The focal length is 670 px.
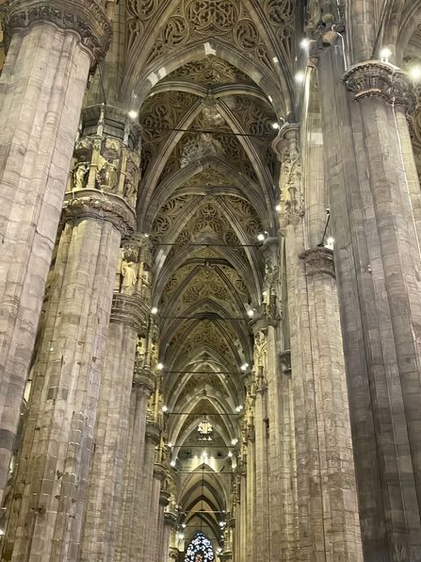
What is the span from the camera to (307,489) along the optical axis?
12.7 m

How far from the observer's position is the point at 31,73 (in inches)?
372

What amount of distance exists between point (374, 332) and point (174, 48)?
40.5ft

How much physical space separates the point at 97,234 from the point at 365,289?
6.78 m

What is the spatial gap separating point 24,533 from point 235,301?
20652mm

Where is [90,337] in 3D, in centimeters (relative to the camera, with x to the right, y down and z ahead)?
(-222, 103, 1256)

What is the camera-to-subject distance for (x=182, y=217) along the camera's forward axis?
25.1m

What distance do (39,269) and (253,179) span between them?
15220mm

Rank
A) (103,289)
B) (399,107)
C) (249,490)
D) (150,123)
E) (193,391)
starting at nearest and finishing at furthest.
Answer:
1. (399,107)
2. (103,289)
3. (150,123)
4. (249,490)
5. (193,391)

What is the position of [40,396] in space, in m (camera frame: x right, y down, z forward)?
(-2.93, 1.98, 11.74)

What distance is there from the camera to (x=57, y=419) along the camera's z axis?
11.4m

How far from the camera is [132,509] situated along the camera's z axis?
20529 millimetres

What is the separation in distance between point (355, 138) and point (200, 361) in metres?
27.4

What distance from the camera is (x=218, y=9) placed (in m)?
18.1

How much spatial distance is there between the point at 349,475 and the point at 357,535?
0.98 meters

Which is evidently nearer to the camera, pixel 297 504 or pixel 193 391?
pixel 297 504

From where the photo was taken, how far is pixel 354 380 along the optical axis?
870 centimetres

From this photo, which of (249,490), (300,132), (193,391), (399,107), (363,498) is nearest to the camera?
(363,498)

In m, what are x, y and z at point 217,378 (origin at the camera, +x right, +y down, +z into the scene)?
(0.38, 5.47, 37.97)

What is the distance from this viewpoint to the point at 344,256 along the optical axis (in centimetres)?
961

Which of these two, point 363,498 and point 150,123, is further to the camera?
point 150,123

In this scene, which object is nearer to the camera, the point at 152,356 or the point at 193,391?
the point at 152,356

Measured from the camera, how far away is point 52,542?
1040 centimetres
